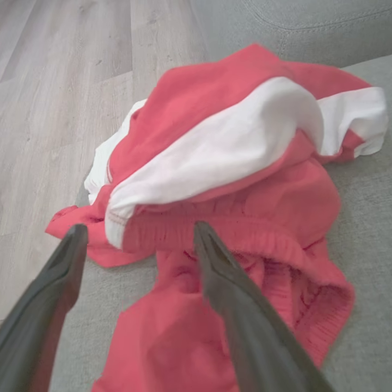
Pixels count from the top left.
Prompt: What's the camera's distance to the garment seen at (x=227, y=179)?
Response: 10.9cm

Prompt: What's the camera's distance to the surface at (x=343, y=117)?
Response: 18.1cm

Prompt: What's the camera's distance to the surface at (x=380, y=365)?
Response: 14.0cm

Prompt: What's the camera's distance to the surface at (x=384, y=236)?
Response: 17.3cm

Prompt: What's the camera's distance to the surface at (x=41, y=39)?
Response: 136.0cm

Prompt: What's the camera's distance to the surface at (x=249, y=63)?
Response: 14.1cm

